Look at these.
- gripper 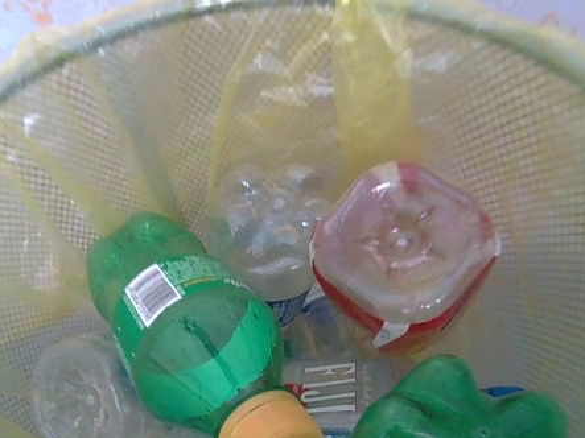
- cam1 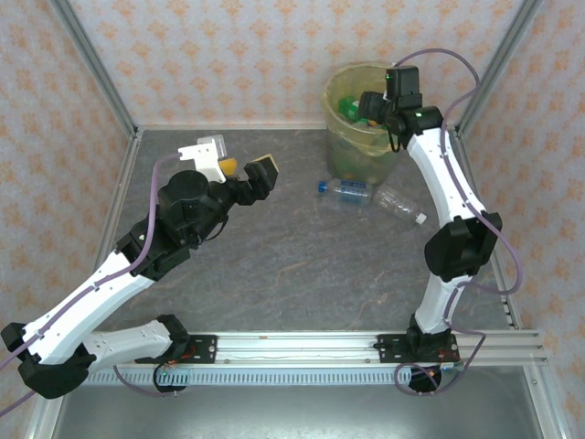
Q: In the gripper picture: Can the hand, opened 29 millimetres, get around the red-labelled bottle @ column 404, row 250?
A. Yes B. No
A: B
